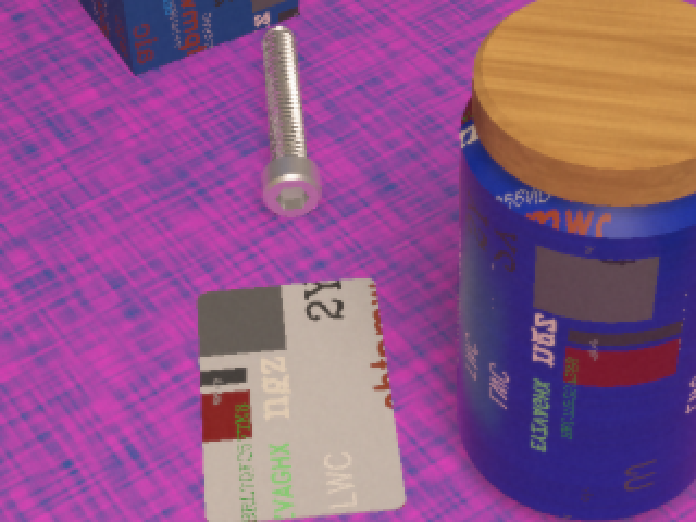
depth of the bolt seen at (286, 129)
Round it. Answer: 22 in
depth of the point at (631, 301)
Round it. Answer: 16 in
depth of the card seen at (296, 403)
Round it. Answer: 20 in
depth of the jar seen at (601, 246)
Round it. Answer: 16 in
depth of the point at (688, 409)
Round it. Answer: 18 in
depth of the point at (392, 492)
Round it. Answer: 19 in
Would you say the point at (644, 340) is behind the point at (259, 392), depth-wise, from the camera's view? (Y/N) Answer: N
Can you tell how much farther the camera is from the point at (322, 418) than from the point at (507, 181)? Round it. Answer: 4 in
